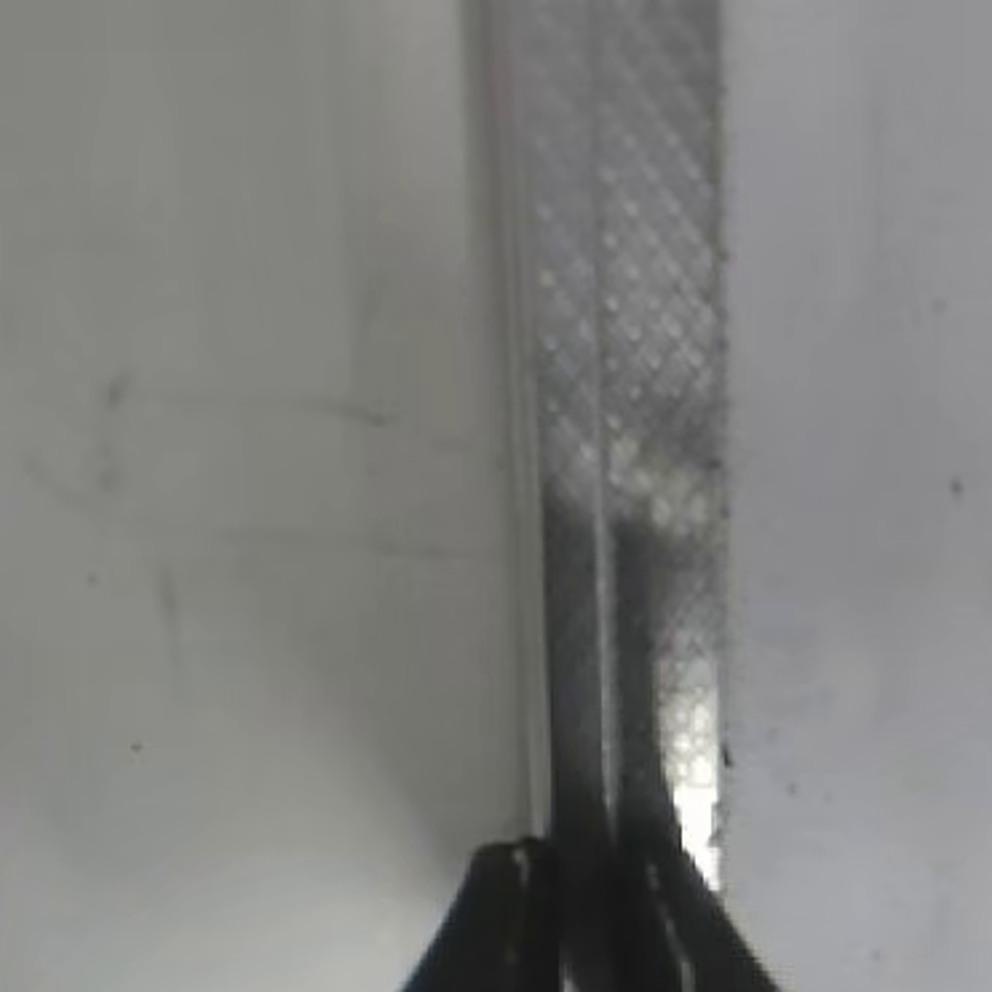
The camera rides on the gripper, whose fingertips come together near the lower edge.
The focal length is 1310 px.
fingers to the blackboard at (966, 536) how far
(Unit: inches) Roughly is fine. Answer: 2
